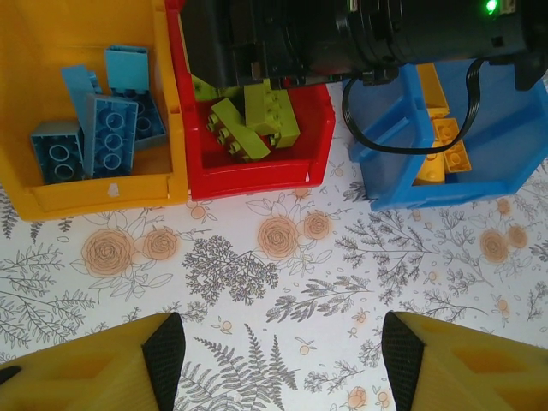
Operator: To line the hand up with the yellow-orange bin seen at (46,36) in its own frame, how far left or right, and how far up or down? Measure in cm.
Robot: 19.9 cm left, 7.9 cm up.
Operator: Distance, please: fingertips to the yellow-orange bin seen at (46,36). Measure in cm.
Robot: Around 32.7 cm.
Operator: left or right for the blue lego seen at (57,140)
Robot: Left.
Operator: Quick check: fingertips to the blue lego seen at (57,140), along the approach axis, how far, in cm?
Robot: Around 18.1 cm.
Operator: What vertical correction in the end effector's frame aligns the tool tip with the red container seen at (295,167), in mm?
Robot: 26 mm down.
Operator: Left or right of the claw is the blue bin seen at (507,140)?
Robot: Right.
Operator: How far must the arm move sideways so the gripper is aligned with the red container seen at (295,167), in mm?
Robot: 14 mm right.
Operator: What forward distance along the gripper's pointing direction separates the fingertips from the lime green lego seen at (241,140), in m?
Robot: Around 0.222 m.
